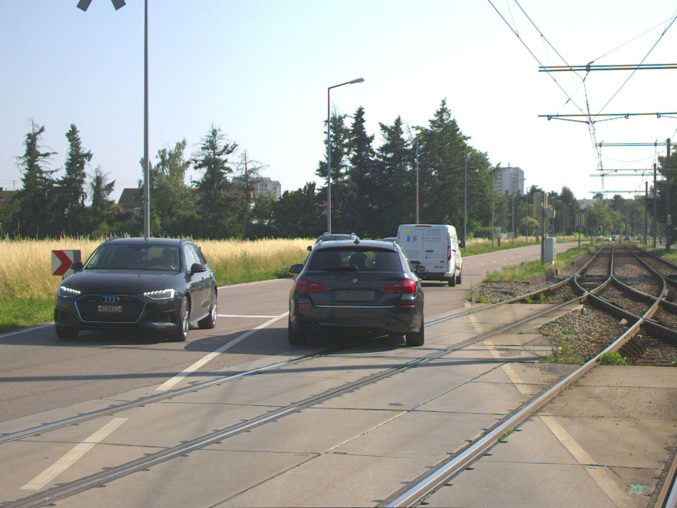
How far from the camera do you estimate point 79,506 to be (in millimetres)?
8183

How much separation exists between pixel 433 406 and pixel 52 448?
12.3 feet

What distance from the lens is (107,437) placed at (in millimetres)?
10904

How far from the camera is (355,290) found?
18612 mm

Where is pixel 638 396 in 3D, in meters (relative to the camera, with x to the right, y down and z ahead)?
(2.87, 1.35, 13.87)

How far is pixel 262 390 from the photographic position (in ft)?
46.0

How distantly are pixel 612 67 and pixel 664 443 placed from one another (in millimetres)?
40262

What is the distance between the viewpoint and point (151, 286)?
20.5m

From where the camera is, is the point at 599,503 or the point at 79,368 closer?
the point at 599,503

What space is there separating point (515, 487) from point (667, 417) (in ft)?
12.4

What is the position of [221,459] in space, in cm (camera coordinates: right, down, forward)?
(-79, 138, 982)

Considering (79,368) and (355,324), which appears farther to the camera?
(355,324)

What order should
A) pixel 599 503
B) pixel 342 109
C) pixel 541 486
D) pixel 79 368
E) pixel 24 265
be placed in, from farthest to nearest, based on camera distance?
pixel 342 109 > pixel 24 265 > pixel 79 368 > pixel 541 486 > pixel 599 503

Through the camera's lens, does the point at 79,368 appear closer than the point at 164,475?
No

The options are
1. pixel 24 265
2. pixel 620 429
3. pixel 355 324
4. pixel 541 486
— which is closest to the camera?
pixel 541 486

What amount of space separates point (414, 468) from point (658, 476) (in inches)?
61.6

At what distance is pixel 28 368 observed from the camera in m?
15.8

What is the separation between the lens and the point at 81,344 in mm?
19279

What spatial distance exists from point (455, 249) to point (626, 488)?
36382 millimetres

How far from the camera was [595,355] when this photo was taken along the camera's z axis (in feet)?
62.3

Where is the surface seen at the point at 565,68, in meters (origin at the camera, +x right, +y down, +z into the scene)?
(7.86, -6.36, 50.07)

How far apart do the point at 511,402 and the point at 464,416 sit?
3.98ft

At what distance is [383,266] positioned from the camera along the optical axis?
736 inches
